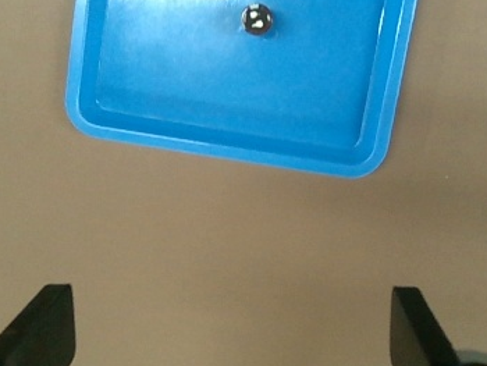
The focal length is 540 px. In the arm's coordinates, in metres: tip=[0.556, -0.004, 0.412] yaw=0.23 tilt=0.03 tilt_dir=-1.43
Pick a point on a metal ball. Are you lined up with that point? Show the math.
Metal ball: at (258, 20)
Where the gripper would land: (257, 125)
Offset right in the picture ~ 0.004 m
Offset up in the picture ~ 0.109 m
Picture right, in the arm's axes = (cos(yaw), sin(yaw)) = (cos(0.23), sin(0.23)) = (0.974, 0.228)
Picture up, in the arm's axes = (-sin(yaw), cos(yaw)) = (-0.228, 0.974)
Move = offset right * picture right + offset up * picture up = 0.004 * (0.974, 0.228) + 0.109 * (-0.228, 0.974) = (-0.021, 0.107) m
Target = tip + move = (0.556, -0.004) + (-0.021, 0.107) = (0.535, 0.103) m
Length of the move = sqrt((-0.021)**2 + 0.107**2) = 0.109 m
Lined up (within 0.02 m)? 0.109 >= 0.02, so no
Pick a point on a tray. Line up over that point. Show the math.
Tray: at (164, 66)
Where the gripper would land: (257, 125)
Offset right in the picture ~ -0.096 m
Offset up in the picture ~ 0.066 m
Picture right, in the arm's axes = (cos(yaw), sin(yaw)) = (cos(0.23), sin(0.23)) = (0.974, 0.228)
Picture up, in the arm's axes = (-sin(yaw), cos(yaw)) = (-0.228, 0.974)
Move = offset right * picture right + offset up * picture up = -0.096 * (0.974, 0.228) + 0.066 * (-0.228, 0.974) = (-0.109, 0.042) m
Target = tip + move = (0.556, -0.004) + (-0.109, 0.042) = (0.447, 0.038) m
Length of the move = sqrt((-0.109)**2 + 0.042**2) = 0.117 m
Lined up to begin with (within 0.02 m)? 0.117 >= 0.02, so no
